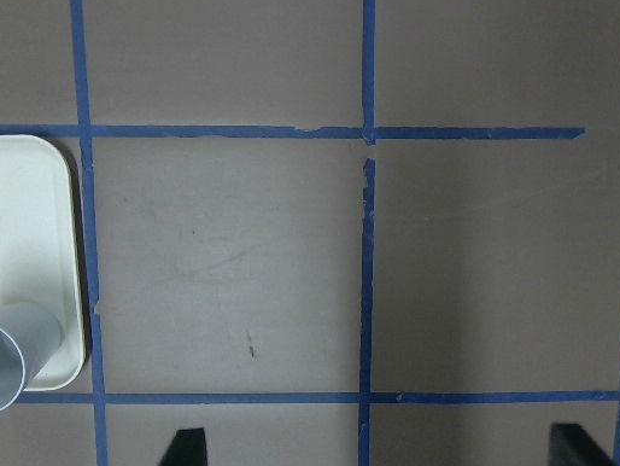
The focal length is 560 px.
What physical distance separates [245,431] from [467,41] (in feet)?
1.305

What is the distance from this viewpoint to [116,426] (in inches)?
20.53

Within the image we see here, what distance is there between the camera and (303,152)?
1.570ft

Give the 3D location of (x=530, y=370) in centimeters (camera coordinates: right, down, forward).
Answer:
(20.3, 12.6, 50.6)

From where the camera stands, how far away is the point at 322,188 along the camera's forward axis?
483 millimetres

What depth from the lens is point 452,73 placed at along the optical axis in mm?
466

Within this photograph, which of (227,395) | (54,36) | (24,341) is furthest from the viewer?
(227,395)

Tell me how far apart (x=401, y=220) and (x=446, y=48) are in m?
0.149

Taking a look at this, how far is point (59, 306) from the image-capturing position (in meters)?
0.501

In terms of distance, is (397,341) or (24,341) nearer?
(24,341)

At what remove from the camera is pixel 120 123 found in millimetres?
478

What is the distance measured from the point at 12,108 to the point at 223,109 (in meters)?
0.176

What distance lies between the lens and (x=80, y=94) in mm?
475

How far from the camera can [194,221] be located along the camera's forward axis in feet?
1.607

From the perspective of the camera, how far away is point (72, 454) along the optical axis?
20.72 inches

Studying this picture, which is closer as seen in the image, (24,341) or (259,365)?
(24,341)

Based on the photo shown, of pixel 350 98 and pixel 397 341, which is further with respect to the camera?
pixel 397 341

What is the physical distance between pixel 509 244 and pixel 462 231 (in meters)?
0.044

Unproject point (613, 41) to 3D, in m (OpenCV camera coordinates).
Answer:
(0.256, -0.161, 0.460)

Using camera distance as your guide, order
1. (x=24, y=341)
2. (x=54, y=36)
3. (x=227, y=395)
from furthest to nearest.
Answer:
1. (x=227, y=395)
2. (x=54, y=36)
3. (x=24, y=341)

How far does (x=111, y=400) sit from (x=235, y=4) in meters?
0.365

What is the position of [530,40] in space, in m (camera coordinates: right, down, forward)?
(0.185, -0.162, 0.461)

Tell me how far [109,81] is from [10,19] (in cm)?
9.2
